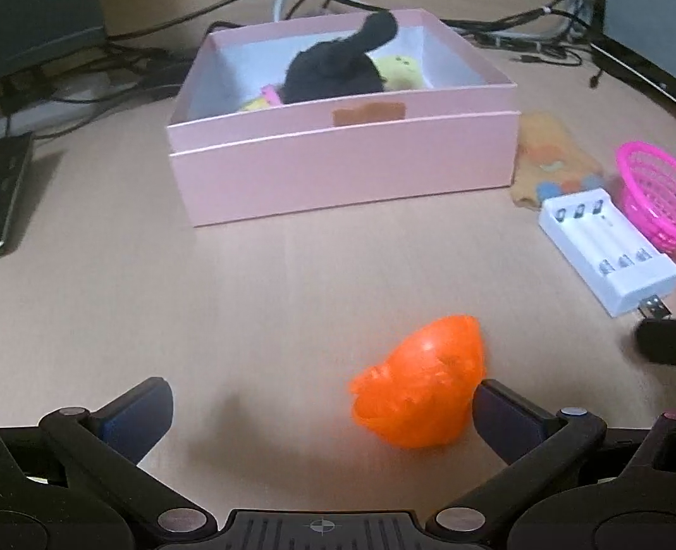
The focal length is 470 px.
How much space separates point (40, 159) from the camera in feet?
1.22

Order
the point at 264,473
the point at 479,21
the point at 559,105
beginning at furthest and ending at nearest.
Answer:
the point at 479,21 → the point at 559,105 → the point at 264,473

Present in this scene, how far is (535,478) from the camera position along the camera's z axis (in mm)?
71

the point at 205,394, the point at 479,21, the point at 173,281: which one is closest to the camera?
the point at 205,394

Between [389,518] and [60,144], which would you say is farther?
[60,144]

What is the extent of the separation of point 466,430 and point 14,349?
22.8cm

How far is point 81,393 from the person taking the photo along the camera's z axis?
191 mm

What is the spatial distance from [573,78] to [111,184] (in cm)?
43.9

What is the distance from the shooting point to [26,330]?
0.722 ft

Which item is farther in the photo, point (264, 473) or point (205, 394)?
point (205, 394)

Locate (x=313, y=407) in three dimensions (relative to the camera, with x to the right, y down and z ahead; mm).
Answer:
(-9, 52, 183)

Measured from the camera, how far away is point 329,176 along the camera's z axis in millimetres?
257

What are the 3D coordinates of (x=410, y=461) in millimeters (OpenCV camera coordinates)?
(27, 68, 163)

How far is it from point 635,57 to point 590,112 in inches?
4.54

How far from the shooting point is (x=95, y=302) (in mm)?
233

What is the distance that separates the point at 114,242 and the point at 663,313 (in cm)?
31.1

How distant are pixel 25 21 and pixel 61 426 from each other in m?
0.40

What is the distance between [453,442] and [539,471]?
0.321ft

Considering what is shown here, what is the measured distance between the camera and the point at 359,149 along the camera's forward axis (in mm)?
248

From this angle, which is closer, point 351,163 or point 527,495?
point 527,495

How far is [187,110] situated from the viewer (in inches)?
10.19

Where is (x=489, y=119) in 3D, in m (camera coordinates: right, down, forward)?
(0.085, -0.086, 0.244)

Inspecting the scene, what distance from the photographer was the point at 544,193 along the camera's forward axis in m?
0.26
